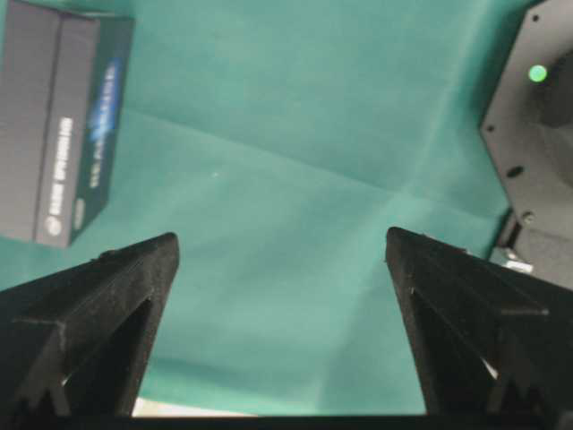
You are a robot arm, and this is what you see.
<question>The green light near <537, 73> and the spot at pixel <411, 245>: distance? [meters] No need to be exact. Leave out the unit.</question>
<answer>0.32</answer>
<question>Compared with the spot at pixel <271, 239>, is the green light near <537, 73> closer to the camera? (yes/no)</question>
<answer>yes</answer>
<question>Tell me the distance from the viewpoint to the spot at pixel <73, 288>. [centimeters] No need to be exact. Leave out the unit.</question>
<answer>11</answer>
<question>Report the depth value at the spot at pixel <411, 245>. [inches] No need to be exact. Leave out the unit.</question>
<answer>5</answer>
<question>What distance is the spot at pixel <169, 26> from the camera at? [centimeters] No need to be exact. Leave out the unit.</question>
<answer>41</answer>
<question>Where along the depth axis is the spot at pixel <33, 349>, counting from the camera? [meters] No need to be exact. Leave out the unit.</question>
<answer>0.08</answer>
